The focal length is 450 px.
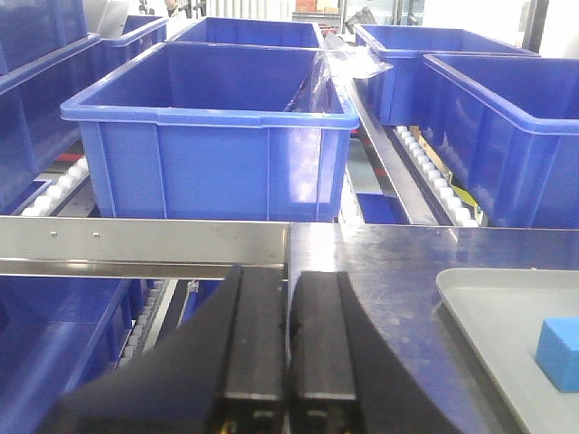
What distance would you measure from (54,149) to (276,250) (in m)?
0.453

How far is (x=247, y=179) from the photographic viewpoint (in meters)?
0.566

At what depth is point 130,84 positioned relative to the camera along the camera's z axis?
717 mm

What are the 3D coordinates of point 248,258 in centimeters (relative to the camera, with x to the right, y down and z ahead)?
(-4.1, 8.0, 59.6)

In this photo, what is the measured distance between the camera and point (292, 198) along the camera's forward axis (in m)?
0.581

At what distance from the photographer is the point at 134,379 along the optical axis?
6.8cm

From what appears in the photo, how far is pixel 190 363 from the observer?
0.243 feet

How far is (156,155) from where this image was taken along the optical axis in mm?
546

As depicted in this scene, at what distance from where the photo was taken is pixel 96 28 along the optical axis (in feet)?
3.920

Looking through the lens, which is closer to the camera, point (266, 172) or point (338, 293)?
point (338, 293)

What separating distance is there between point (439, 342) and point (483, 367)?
0.117 ft

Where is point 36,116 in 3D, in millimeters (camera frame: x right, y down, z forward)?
(-380, -128, 708)

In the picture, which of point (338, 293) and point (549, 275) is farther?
point (549, 275)

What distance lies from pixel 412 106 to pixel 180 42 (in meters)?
0.521

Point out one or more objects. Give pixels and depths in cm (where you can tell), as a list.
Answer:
- clear plastic sheet (340,69)
- blue block (559,353): 29.1 cm

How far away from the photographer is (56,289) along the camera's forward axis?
1154 millimetres

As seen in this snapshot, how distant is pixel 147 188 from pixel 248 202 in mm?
129

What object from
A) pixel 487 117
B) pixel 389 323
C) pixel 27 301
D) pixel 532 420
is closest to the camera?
pixel 532 420
